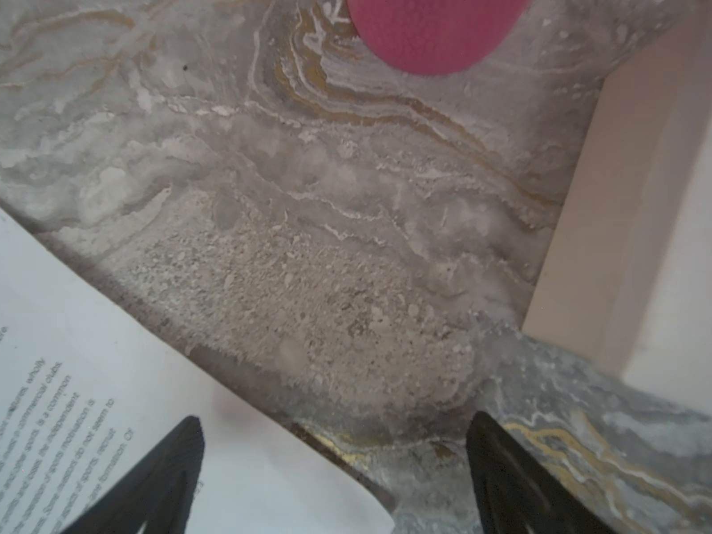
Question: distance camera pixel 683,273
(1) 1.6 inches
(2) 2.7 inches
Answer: (2)

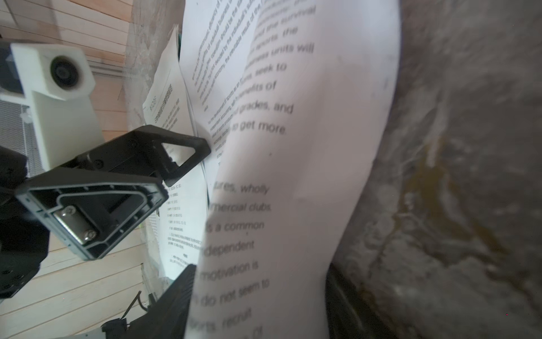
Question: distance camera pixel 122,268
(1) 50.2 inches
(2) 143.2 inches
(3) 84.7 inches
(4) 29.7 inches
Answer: (4)

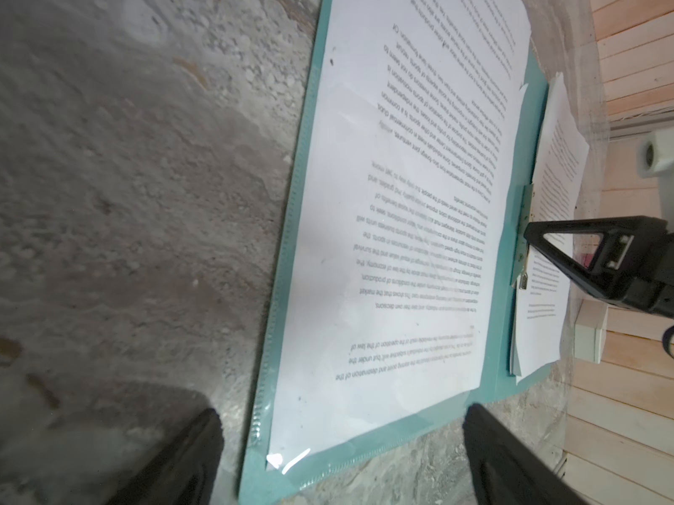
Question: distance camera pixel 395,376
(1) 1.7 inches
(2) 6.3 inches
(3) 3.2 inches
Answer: (2)

